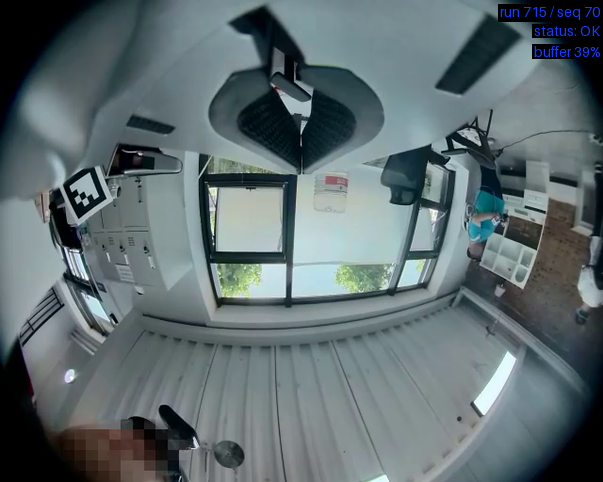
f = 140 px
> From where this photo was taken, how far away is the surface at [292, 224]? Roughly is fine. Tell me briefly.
1.6 m or so.
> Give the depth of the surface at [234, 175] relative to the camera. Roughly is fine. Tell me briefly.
About 1.4 m from the camera.
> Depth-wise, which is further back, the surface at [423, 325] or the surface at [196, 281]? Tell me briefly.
My answer is the surface at [423, 325].
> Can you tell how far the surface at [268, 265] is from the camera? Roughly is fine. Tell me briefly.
Depth: 1.8 m.
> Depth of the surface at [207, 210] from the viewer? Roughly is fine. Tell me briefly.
Roughly 1.4 m from the viewpoint.
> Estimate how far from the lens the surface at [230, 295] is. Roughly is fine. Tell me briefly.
About 1.9 m from the camera.
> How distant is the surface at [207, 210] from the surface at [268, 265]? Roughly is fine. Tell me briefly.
1.0 m
